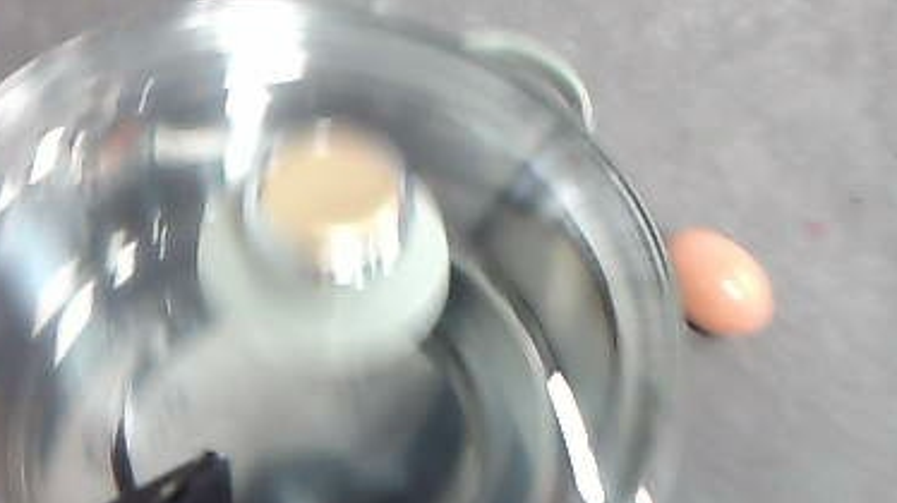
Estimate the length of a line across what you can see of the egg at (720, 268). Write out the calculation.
True span ≈ 5.2 cm
Edges: (711, 230), (736, 333)
Span in pixels = sqrt((736 - 711)^2 + (333 - 230)^2) = 106 px
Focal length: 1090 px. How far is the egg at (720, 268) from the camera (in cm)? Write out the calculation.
Depth = focal length * true span / span in pixels = 1090 * 5.2 / 106 = 53.5 cm
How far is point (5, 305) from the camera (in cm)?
34.7
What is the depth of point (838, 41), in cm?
67.9
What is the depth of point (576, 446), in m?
0.39
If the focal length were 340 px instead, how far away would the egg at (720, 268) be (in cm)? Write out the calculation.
Depth = focal length * true span / span in pixels = 340 * 5.2 / 106 = 16.7 cm
